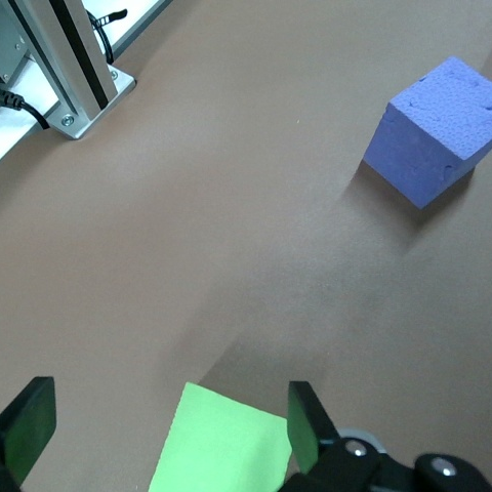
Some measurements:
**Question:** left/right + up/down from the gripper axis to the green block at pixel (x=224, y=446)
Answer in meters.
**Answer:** 0.024 meters to the right, then 0.037 meters down

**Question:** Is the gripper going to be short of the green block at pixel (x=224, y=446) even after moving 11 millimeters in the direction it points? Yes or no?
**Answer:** Yes

